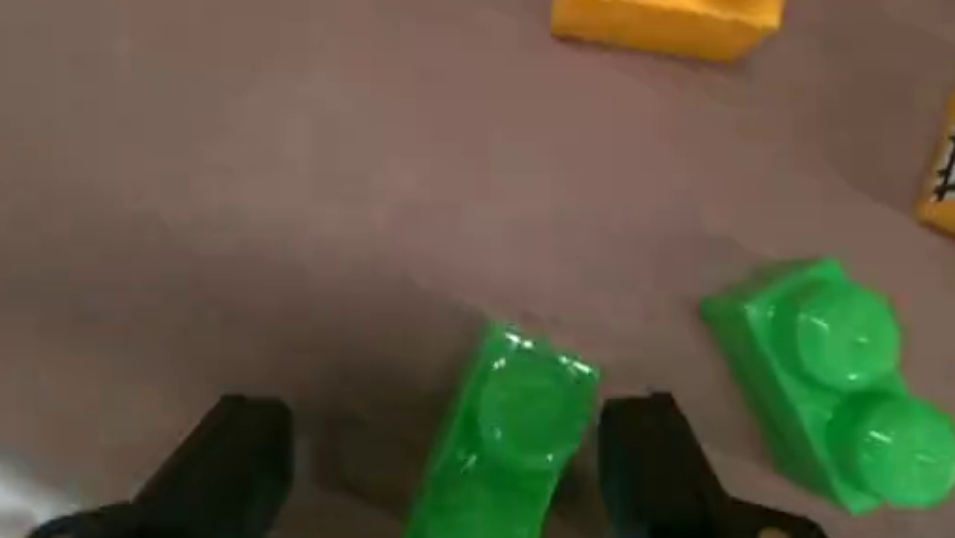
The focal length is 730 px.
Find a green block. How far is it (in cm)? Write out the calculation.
Position in the image: (500, 484)
Opposite edges: (436, 443), (555, 491)
Span in pixels = sqrt((555 - 436)^2 + (491 - 443)^2) = 128 px
Real span: about 3.3 cm
Depth = focal length * real span / span in pixels = 730 * 3.3 / 128 = 18.8 cm
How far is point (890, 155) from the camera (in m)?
0.24
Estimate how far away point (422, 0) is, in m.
0.24
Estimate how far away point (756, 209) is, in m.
0.24
